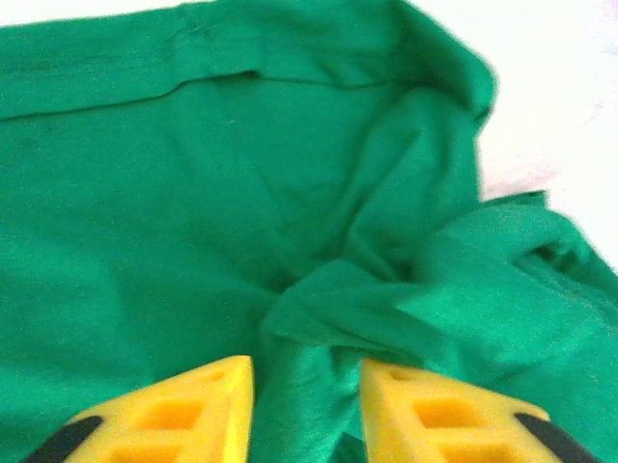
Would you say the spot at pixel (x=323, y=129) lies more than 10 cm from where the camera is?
yes

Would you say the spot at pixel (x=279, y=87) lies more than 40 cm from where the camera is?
no

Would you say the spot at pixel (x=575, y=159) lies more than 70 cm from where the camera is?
no

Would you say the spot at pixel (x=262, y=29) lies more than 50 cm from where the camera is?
no

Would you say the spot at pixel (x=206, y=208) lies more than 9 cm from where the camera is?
yes

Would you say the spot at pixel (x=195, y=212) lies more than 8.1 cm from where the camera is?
yes

